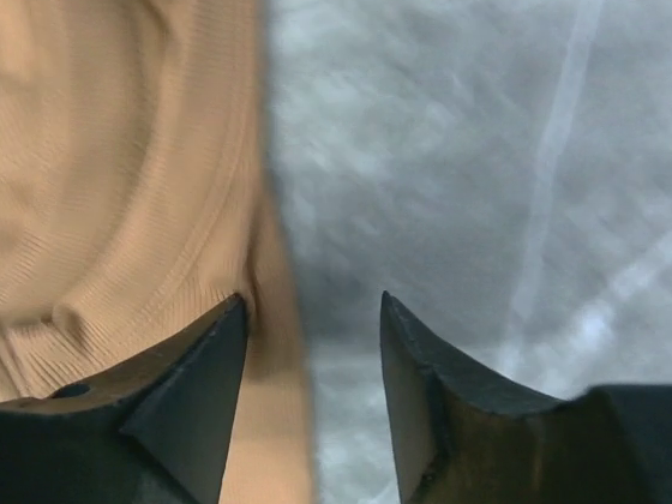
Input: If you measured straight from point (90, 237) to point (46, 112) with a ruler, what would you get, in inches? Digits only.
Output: 1.5
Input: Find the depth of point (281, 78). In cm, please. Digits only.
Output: 13.4
